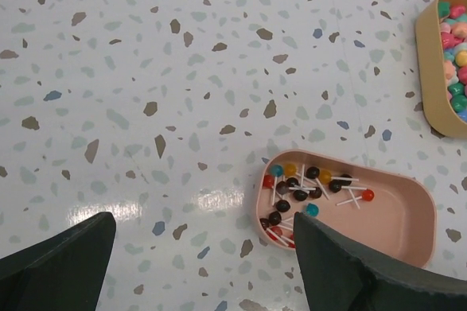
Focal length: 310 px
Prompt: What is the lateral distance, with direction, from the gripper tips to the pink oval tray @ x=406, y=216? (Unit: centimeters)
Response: right 22.4

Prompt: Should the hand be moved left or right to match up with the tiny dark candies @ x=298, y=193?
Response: right

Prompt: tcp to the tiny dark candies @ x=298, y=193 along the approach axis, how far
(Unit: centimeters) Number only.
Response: 12.1

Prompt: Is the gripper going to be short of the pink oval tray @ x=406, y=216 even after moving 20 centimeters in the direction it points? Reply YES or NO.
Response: NO

